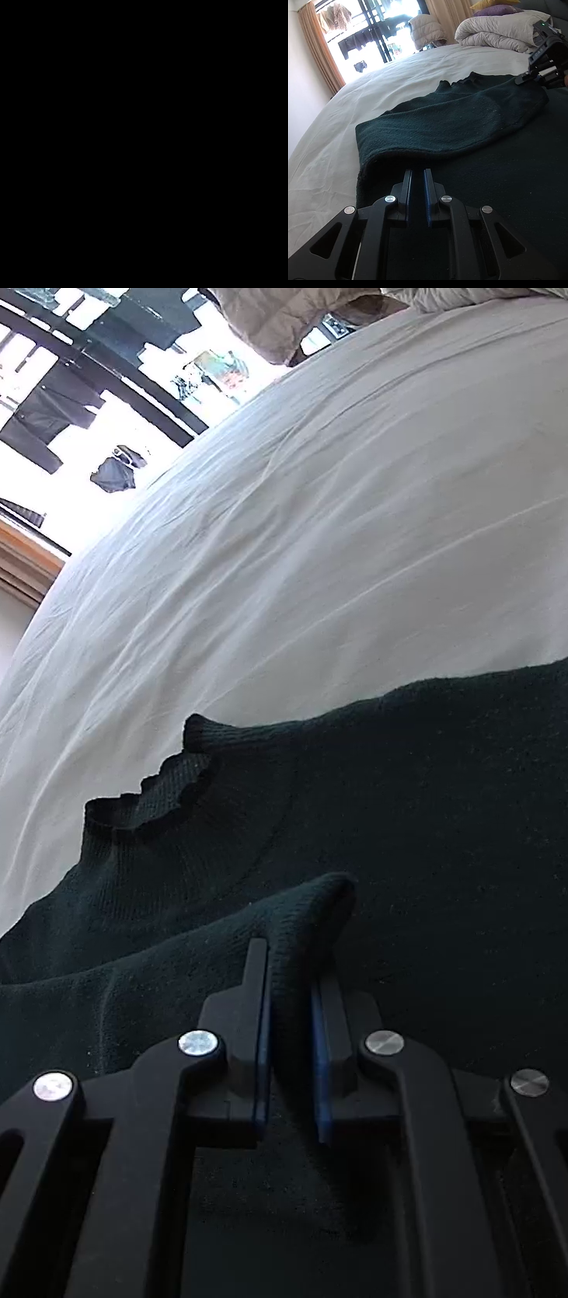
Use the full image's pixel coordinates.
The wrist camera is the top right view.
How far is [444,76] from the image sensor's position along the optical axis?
382 millimetres

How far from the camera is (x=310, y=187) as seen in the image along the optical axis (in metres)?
0.17

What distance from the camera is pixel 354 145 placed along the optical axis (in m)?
0.23

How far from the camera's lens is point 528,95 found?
7.48 inches

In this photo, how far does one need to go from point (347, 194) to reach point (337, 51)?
3.60 metres

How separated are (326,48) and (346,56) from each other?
1.44 metres

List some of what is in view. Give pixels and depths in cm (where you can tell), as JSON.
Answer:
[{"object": "window", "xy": [377, 32]}, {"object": "sleeve", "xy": [453, 122], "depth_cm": 18.9}, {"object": "dark green sweater", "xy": [496, 172], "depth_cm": 12.1}, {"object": "white bed sheet", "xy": [320, 172], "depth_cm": 19.1}, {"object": "bunched duvet", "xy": [496, 36], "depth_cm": 69.2}]

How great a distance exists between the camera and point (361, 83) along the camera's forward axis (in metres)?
0.69

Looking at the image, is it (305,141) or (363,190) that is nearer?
(363,190)

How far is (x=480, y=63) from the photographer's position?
17.38 inches

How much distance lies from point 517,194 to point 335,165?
26.9 cm

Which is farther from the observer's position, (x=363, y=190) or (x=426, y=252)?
(x=363, y=190)

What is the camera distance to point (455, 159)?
14.7 centimetres

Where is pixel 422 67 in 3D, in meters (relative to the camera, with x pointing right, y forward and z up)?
(-0.021, 0.547, 0.331)

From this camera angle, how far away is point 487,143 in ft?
0.49

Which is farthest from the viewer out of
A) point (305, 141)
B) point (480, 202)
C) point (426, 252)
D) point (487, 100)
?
point (305, 141)

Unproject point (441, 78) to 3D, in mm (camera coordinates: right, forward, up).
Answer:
(44, 371, 184)

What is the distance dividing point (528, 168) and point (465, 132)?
95 millimetres
